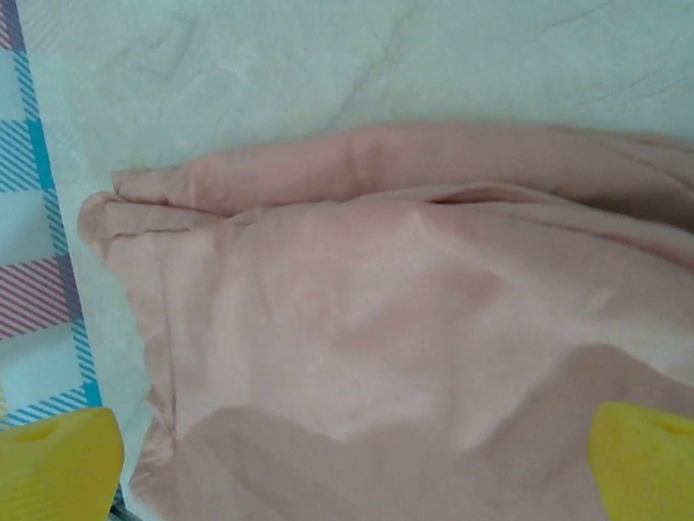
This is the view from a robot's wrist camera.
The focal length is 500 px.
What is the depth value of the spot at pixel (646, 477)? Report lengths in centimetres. 8 cm.
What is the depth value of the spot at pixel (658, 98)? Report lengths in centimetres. 17 cm.
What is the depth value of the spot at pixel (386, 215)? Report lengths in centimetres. 18 cm.
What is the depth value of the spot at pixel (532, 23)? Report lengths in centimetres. 19 cm.
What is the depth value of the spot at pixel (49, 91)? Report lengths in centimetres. 51 cm.
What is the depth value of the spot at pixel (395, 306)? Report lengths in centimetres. 20 cm.
